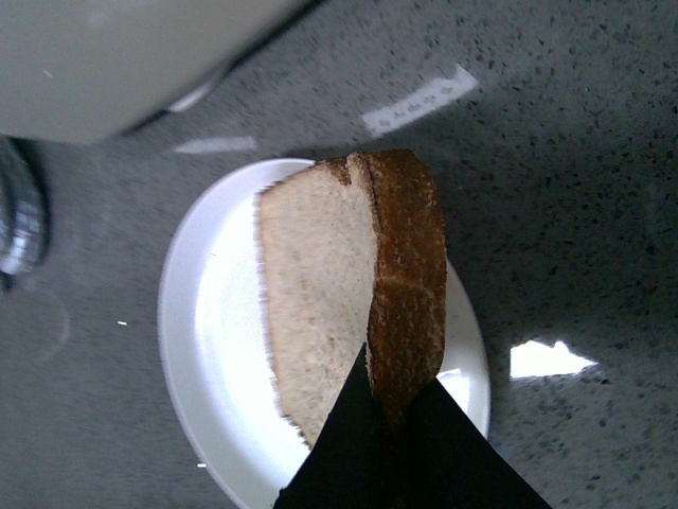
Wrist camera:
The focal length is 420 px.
Operator: Tell me how far into the scene the spot at pixel (x=512, y=269) sits, measured from the camera.
Robot: 16 cm
Operator: Please tell me the depth of the spot at pixel (x=386, y=167) as seen from the camera.
Robot: 9 cm
Operator: Which is more close to camera, the spot at pixel (x=143, y=323) or the spot at pixel (x=532, y=433)?
Robot: the spot at pixel (x=532, y=433)
Operator: How much distance separates the camera from the spot at pixel (x=175, y=138)?
Robot: 25 cm
Operator: Now find how far the spot at pixel (x=386, y=167) is from the spot at pixel (x=512, y=269).
Robot: 9 cm
Operator: Taking depth into account, what's the distance between the spot at pixel (x=69, y=159) and the spot at pixel (x=532, y=433)?
Robot: 36 cm
